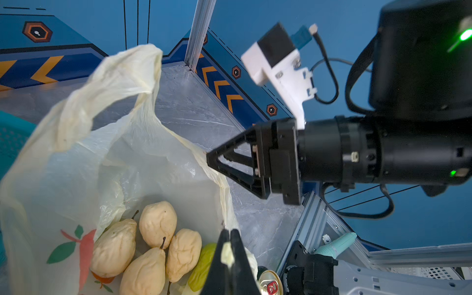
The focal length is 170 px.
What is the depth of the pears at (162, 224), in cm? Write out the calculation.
Actual span ≈ 6.3 cm
Edges: (139, 222), (176, 226)
Apparent span = √((176 − 139)² + (226 − 222)²) = 37 px
Distance = focal length × actual span / apparent span = 170 × 6.3 / 37 = 28.9 cm
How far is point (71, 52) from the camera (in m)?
0.428
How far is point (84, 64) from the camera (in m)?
0.469
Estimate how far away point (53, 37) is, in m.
0.385
